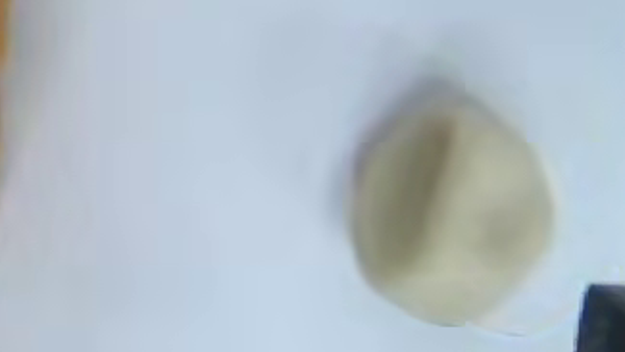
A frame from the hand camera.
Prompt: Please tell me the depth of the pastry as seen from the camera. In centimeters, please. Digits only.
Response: 28

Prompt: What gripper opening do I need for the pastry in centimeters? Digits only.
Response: 6

